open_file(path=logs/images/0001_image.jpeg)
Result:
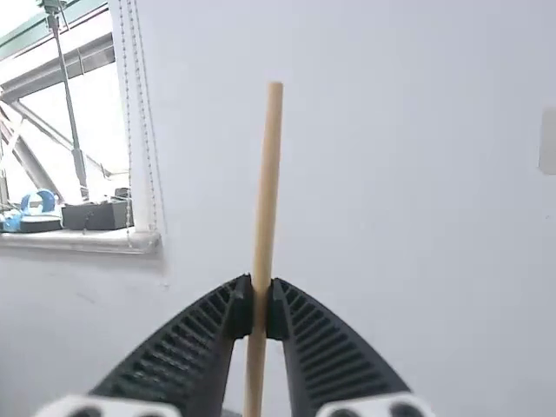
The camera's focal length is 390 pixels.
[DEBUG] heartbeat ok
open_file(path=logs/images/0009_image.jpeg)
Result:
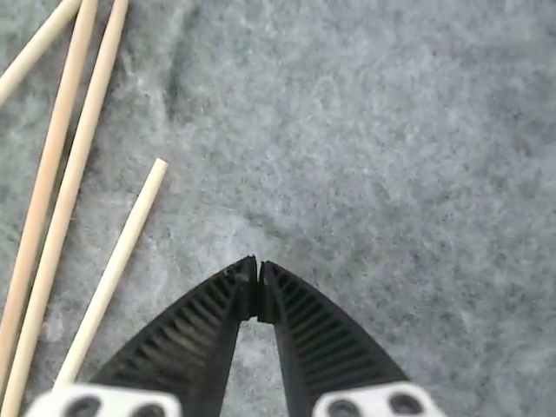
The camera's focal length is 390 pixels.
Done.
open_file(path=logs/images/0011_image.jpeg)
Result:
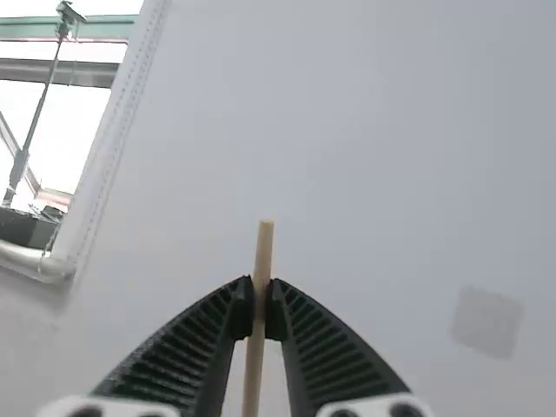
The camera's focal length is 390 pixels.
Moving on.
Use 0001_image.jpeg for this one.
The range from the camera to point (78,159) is 85 centimeters.
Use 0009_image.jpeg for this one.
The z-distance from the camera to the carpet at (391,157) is 14 centimeters.
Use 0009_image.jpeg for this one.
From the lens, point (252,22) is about 14 centimeters away.
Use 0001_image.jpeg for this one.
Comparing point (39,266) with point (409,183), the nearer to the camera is point (409,183).
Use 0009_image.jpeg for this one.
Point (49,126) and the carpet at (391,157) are 13 centimeters apart.
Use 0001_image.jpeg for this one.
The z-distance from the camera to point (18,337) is 96 centimeters.
